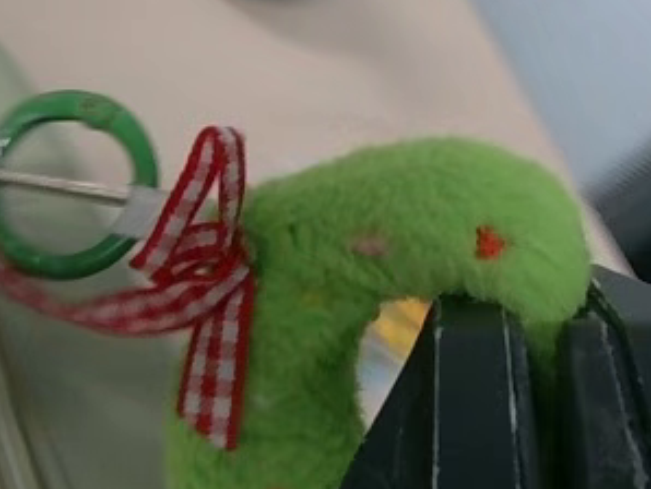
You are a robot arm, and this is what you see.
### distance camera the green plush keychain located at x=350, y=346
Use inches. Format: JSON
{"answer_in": 4.2}

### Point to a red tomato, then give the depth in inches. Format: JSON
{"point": null, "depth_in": null}

